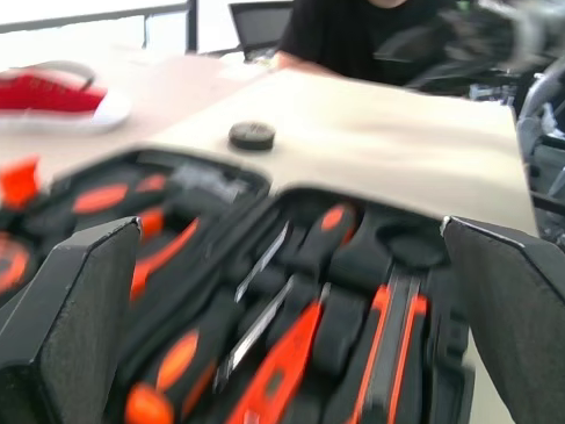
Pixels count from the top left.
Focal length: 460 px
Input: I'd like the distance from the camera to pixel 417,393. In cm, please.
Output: About 20.7 cm.
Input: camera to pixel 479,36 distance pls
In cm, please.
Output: I'd say 41.6 cm.
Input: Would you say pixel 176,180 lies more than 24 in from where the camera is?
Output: No
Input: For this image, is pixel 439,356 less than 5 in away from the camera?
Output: No
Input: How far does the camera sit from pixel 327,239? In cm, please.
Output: Around 30.4 cm.
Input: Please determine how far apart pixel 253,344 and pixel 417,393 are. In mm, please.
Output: roughly 79 mm
